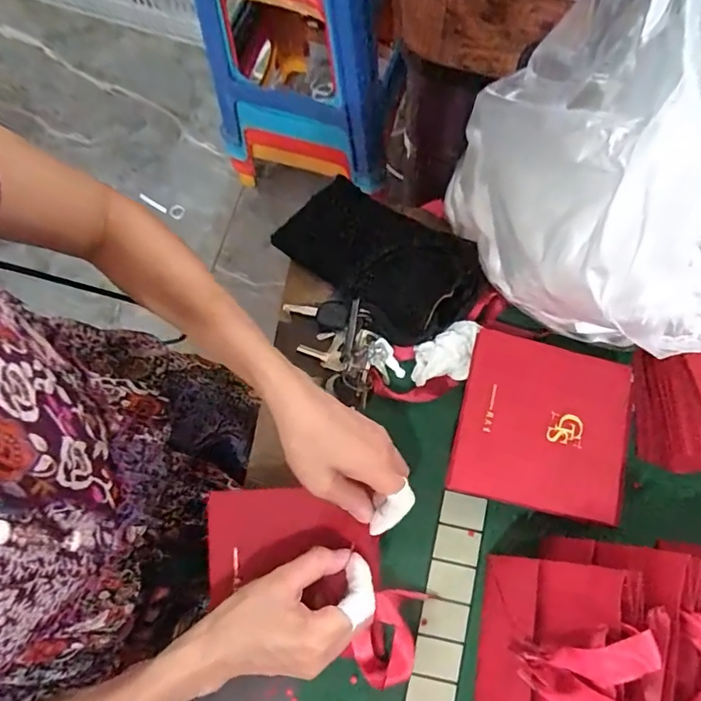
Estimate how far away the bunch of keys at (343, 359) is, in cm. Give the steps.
Opposite edges: (284, 304), (363, 408)
Actual size ~ 12.8 cm
Apparent size = sqrt((363 - 284)**2 + (408 - 304)**2) = 131 px
Focal length ~ 490 px
Distance from the camera = focal length * actual size / apparent size = 490 * 12.8 / 131 = 47.9 cm
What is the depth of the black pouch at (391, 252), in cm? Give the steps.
Opposite edges: (314, 194), (460, 320)
Actual size ~ 19.2 cm
Apparent size = sqrt((460 - 314)**2 + (320 - 194)**2) = 193 px
Distance from the camera = focal length * actual size / apparent size = 490 * 19.2 / 193 = 48.7 cm
